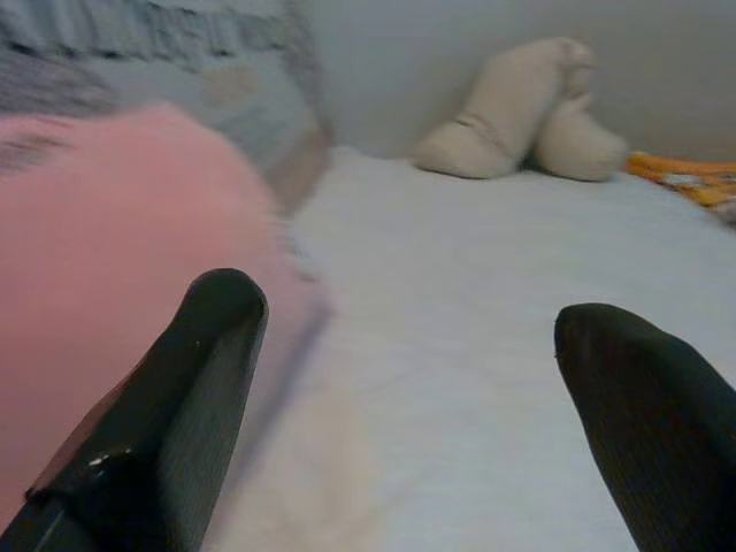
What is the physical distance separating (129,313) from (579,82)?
1.104 m

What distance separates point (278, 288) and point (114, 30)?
0.944ft

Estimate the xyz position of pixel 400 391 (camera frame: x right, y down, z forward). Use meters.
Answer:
(0.026, 0.098, 0.402)

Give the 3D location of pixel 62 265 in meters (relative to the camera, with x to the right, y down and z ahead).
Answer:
(-0.137, -0.006, 0.206)

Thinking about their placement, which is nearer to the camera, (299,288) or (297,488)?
(297,488)

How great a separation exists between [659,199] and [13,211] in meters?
1.069

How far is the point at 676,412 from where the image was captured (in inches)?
2.57

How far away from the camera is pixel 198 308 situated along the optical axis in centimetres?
8.3

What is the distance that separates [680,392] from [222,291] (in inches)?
3.09

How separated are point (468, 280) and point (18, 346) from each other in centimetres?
50.2

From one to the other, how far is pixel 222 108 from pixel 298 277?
34.3cm

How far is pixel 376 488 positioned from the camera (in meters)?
0.312

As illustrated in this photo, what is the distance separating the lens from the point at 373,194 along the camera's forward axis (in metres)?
0.905

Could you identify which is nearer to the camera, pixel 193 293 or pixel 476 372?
pixel 193 293

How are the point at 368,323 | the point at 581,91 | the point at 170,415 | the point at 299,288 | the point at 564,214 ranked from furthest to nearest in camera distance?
the point at 581,91
the point at 564,214
the point at 368,323
the point at 299,288
the point at 170,415

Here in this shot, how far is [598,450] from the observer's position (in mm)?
85

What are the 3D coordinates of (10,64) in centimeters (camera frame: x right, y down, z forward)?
(-24.2, -14.3, 31.2)

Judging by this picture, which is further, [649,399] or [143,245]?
[143,245]

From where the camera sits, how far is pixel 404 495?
1.010 feet

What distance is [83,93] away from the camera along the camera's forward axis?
0.370m

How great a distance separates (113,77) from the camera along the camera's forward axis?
0.407 m

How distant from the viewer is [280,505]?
298 mm

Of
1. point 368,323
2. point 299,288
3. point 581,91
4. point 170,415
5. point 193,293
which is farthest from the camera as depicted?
point 581,91
